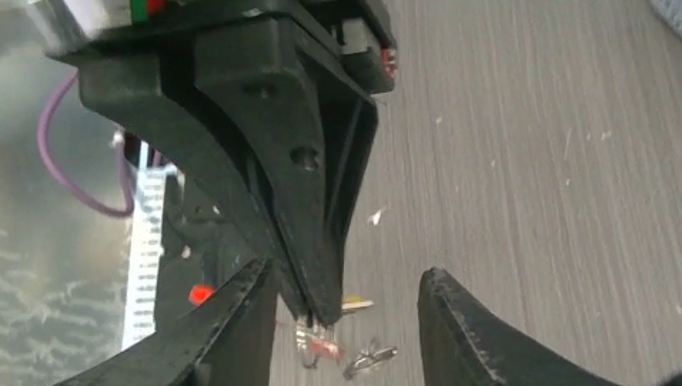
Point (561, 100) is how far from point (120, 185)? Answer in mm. 446 millimetres.
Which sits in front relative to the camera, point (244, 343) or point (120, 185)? Point (244, 343).
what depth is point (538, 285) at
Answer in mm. 554 millimetres.
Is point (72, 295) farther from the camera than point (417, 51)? No.
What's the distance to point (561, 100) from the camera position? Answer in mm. 622 millimetres.
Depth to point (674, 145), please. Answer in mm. 600 millimetres.
